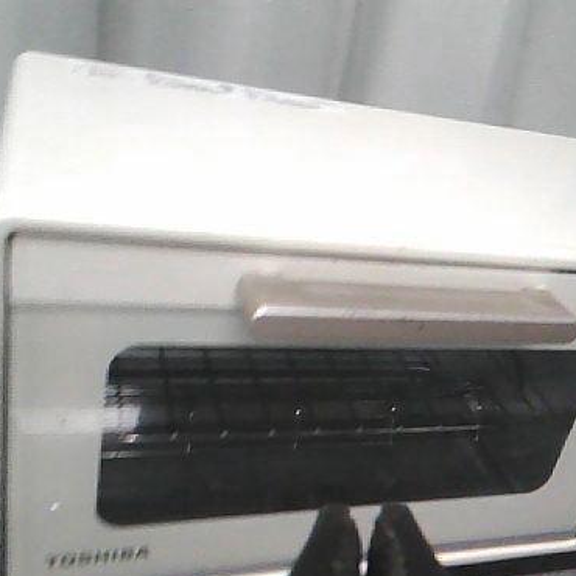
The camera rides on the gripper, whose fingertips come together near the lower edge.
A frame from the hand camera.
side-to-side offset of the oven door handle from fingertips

1.6cm right

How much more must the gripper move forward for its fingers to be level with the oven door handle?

16.7cm

